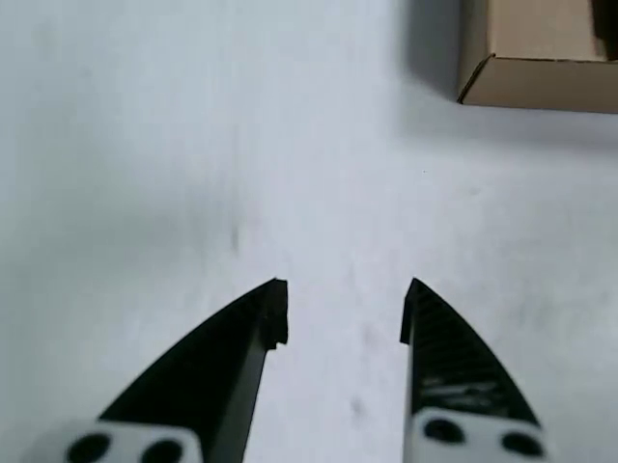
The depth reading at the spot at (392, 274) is twenty-three centimetres.
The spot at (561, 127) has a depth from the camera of twenty-three centimetres.
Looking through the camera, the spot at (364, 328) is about twenty-two centimetres away.
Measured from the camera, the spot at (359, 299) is twenty-three centimetres away.
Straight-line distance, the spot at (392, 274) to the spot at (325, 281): three centimetres.
